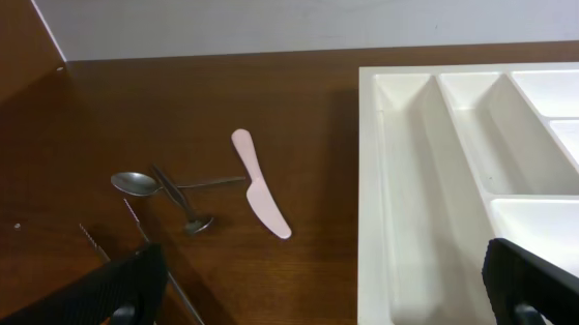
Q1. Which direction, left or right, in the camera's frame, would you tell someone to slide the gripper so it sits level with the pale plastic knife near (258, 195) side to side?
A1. Left.

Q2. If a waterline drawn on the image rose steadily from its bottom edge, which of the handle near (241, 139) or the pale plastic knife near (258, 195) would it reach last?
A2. The handle.

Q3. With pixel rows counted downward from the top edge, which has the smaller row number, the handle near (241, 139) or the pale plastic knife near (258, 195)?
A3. The handle.

